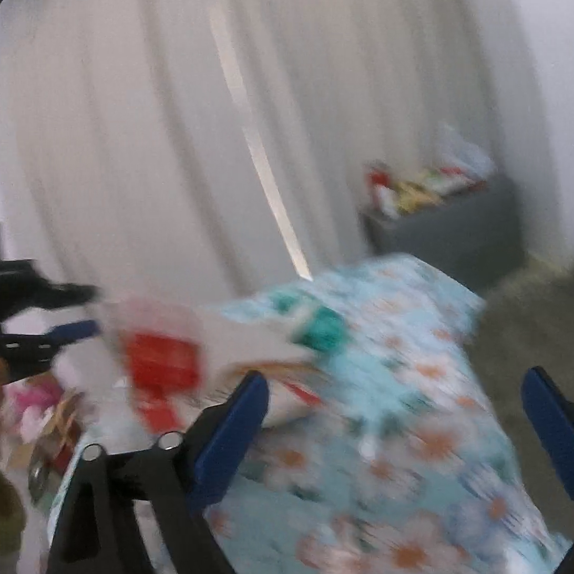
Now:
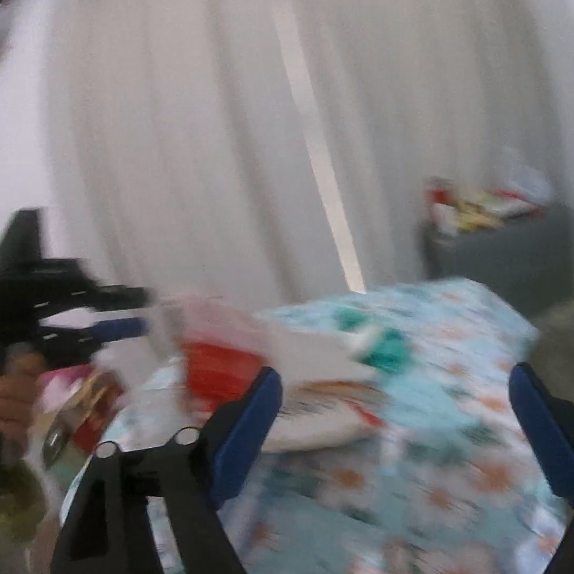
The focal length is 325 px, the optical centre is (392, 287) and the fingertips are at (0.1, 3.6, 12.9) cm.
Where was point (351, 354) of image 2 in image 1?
[286, 336]
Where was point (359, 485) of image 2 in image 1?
[302, 464]
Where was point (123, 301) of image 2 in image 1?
[71, 298]
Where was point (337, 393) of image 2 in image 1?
[274, 375]
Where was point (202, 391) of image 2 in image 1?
[143, 383]
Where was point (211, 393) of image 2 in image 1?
[152, 384]
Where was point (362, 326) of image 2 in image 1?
[295, 308]
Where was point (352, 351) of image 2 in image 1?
[287, 334]
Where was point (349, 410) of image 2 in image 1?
[286, 391]
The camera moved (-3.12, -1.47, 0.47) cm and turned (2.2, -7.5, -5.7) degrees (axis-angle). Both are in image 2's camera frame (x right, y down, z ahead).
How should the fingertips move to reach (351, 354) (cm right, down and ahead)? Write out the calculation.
Same point in image 1: (286, 336)
Lens distortion: too large to triangulate
Depth by eye ≈ 33.1 cm
Right of the camera ≈ -4.2 cm
Down from the camera ≈ 7.0 cm
Offset = (right, down, depth) - fingertips = (-4.2, 7.0, 33.1) - (0.1, 3.6, 12.9) = (-4.3, 3.4, 20.2) cm
Would closing now pinch that exact spot? no
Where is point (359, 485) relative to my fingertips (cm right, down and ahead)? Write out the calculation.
Same point in image 1: (302, 464)
Lens distortion: too large to triangulate
Depth by eye ≈ 23.5 cm
Right of the camera ≈ -2.7 cm
Down from the camera ≈ 16.7 cm
Offset = (right, down, depth) - fingertips = (-2.7, 16.7, 23.5) - (0.1, 3.6, 12.9) = (-2.8, 13.1, 10.6) cm
Would closing now pinch that exact spot? no
